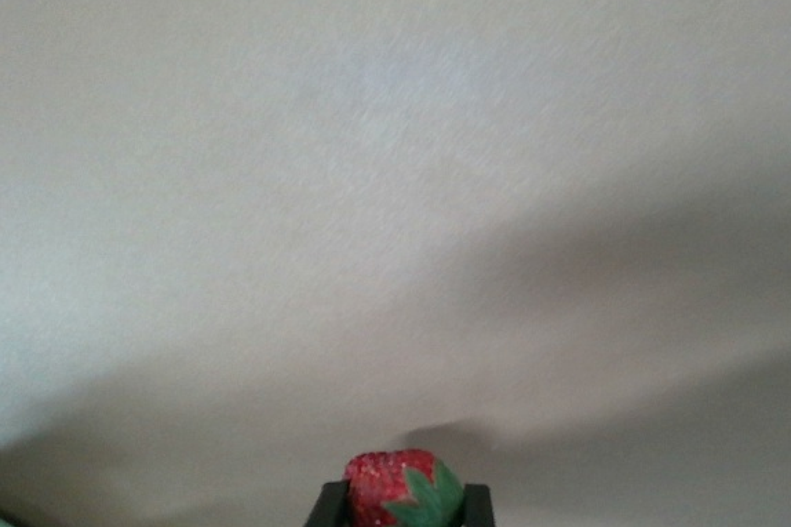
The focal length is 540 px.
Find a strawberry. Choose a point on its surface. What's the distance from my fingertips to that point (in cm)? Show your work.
Where the fingertips would meet: at (409, 515), depth ~ 16.4 cm
Strawberry: at (405, 497), depth ~ 14.2 cm
Forward = object depth - fingertip depth = 14.2 - 16.4 = -2.2 cm
Right of the fingertips ~ 0.1 cm
Down from the fingertips ~ -1.3 cm
Distance = sqrt(forward**2 + right**2 + down**2) = sqrt((-2.2)**2 + 0.1**2 + (-1.3)**2) = 2.6 cm
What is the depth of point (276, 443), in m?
0.196
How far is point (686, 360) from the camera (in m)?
0.157
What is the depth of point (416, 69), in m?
0.153
